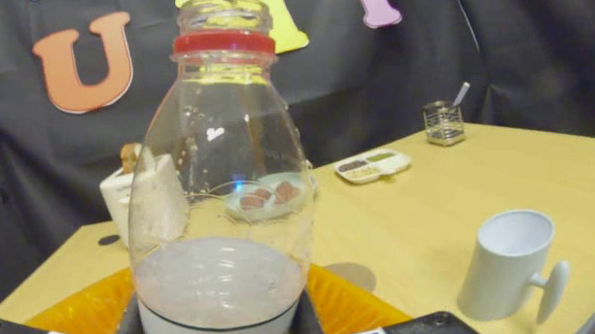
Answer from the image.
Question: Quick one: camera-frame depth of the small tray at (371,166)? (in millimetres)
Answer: 691 millimetres

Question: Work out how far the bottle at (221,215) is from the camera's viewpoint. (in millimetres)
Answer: 82 millimetres

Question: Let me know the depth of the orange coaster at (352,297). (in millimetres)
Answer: 111 millimetres

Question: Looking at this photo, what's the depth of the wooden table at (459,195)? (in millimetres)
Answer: 475 millimetres

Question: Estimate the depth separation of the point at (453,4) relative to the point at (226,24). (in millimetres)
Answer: 915 millimetres

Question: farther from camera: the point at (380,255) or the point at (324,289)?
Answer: The point at (380,255)

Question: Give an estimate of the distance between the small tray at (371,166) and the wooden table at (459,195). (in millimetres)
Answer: 247 millimetres

